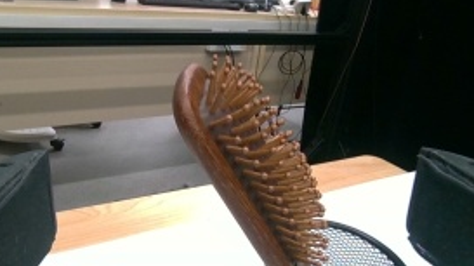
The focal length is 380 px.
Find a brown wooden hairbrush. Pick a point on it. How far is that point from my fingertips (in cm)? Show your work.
Where the fingertips would meet: at (224, 162), depth ≈ 11.2 cm
Brown wooden hairbrush: at (228, 124), depth ≈ 16.9 cm
Forward = object depth - fingertip depth = 16.9 - 11.2 = 5.7 cm
Right of the fingertips ≈ 0.7 cm
Down from the fingertips ≈ -1.4 cm
Straight-line distance = √(forward² + right² + down²) = √(5.7² + 0.7² + (-1.4)²) = 5.9 cm
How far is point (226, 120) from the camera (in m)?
0.17
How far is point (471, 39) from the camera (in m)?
1.20
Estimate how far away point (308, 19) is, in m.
1.60
